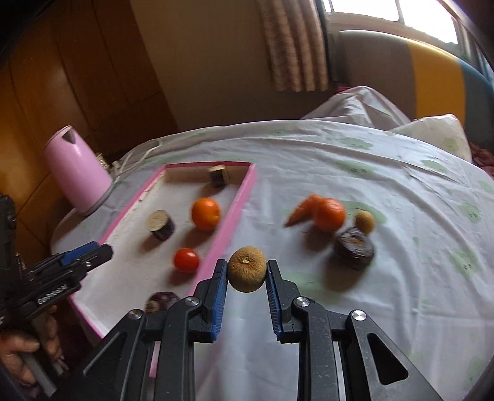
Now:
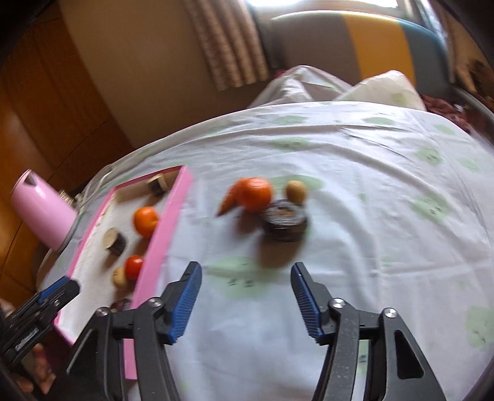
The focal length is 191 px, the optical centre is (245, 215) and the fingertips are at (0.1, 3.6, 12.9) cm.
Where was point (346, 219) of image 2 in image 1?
[401, 258]
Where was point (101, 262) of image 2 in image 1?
[138, 241]
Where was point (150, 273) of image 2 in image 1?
[207, 271]
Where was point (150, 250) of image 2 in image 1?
[211, 246]
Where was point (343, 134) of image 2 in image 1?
[405, 172]
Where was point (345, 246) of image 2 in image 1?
[398, 283]
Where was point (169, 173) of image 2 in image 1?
[231, 167]
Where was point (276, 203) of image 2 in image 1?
[349, 229]
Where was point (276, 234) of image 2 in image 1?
[350, 261]
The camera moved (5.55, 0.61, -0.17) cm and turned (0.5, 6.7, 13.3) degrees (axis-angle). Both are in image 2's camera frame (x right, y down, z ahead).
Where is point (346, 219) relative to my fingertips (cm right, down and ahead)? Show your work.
Match in image 1: (401, 258)
Lens distortion: too large to triangulate
Depth by eye ≈ 17.0 cm
Right of the camera ≈ 10.1 cm
Down from the camera ≈ 0.4 cm
From the fingertips = (right, down, depth) - fingertips = (10.1, 0.4, 17.0) - (0.1, 3.6, 12.9) = (10.0, -3.2, 4.1) cm
If I closed now, would that point be between the fingertips? no
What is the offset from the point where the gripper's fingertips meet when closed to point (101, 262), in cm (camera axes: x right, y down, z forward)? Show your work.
Match in image 1: (138, 241)
Lens distortion: too large to triangulate
Depth by eye ≈ 23.0 cm
Right of the camera ≈ -22.7 cm
Down from the camera ≈ 7.4 cm
From the fingertips = (right, down, depth) - fingertips = (-22.7, 7.4, 23.0) - (0.1, 3.6, 12.9) = (-22.8, 3.8, 10.1) cm
If I closed now, would that point be between the fingertips? no
